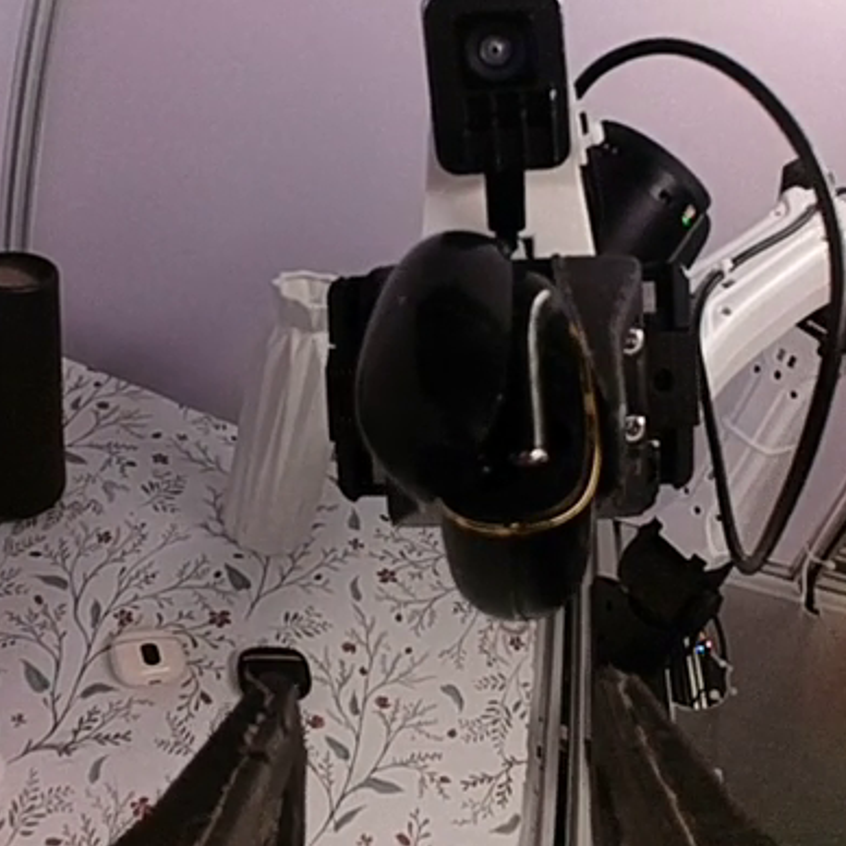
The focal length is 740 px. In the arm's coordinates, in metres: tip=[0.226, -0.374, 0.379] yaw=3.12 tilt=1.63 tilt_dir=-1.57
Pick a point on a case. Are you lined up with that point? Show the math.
Case: at (478, 389)
Going straight down, the gripper lands: below the picture
Gap right in the picture: about -0.009 m
Gap up in the picture: about 0.013 m
Picture right, in the arm's axes = (cos(yaw), sin(yaw)) = (cos(3.12), sin(3.12)) = (-1.000, 0.022)
Picture up, in the arm's axes = (-sin(yaw), cos(yaw)) = (-0.022, -1.000)
Move = gap right * picture right + gap up * picture up = -0.009 * (-1.000, 0.022) + 0.013 * (-0.022, -1.000) = (0.009, -0.013) m
New position = tip + move = (0.226, -0.374) + (0.009, -0.013) = (0.235, -0.387) m
Distance to move = sqrt(0.009^2 + (-0.013)^2) = 0.016 m
Lined up (within 0.02 m)? 0.016 < 0.02, so yes
